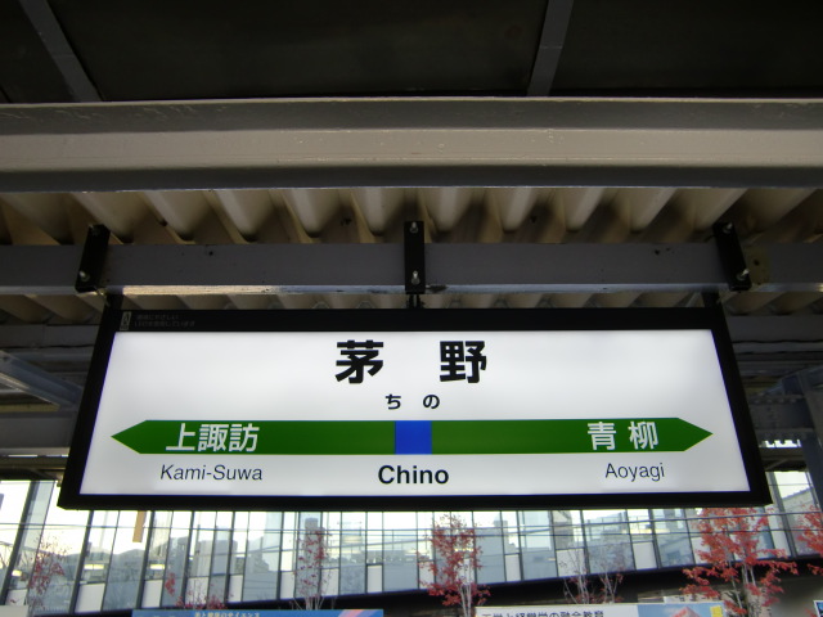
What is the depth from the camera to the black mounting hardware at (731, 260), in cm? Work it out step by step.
Opposite edges: (720, 221), (742, 291)
Actual size across the view ≈ 22.1 cm
Size in the image = √((742 − 720)² + (291 − 221)²) = 73 px
Focal length ≈ 670 px
Depth = focal length × actual size / size in the image = 670 × 22.1 / 73 = 202.8 cm
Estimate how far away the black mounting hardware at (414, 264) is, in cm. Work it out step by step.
Opposite edges: (413, 220), (415, 308)
Actual size across the view ≈ 26.3 cm
Size in the image = √((415 − 413)² + (308 − 220)²) = 88 px
Depth = focal length × actual size / size in the image = 670 × 26.3 / 88 = 200.2 cm
